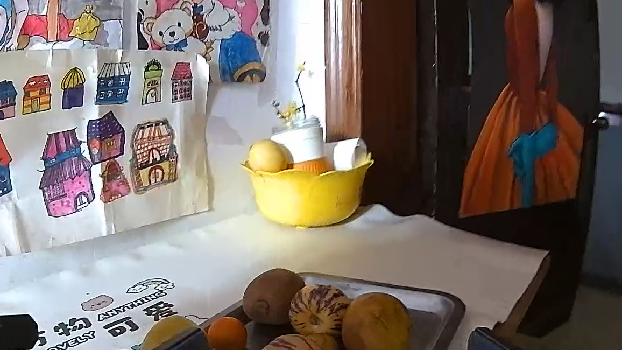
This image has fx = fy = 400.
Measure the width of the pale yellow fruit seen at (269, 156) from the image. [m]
About 0.056 m across.
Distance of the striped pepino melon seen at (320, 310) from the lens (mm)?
Close to 312 mm.
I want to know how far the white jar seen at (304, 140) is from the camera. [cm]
59.1 cm from the camera.
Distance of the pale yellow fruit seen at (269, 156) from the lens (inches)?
About 22.0 in from the camera.
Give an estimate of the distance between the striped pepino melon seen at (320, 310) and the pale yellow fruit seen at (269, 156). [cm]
My estimate is 31.1 cm.
